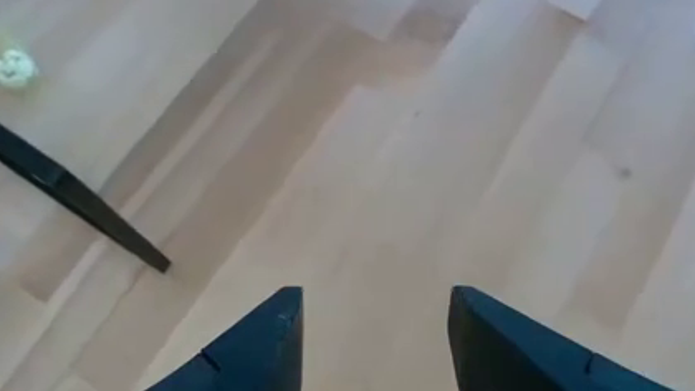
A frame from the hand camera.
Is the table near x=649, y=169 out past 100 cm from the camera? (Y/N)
N

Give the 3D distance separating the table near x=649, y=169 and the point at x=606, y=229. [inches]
roughly 2.8 in

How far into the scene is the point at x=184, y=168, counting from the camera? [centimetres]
Its depth is about 43.2 cm.

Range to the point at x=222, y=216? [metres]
It's roughly 0.420 m from the lens.

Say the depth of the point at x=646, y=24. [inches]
Approximately 20.4 in.

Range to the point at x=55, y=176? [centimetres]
24.0 cm or so.

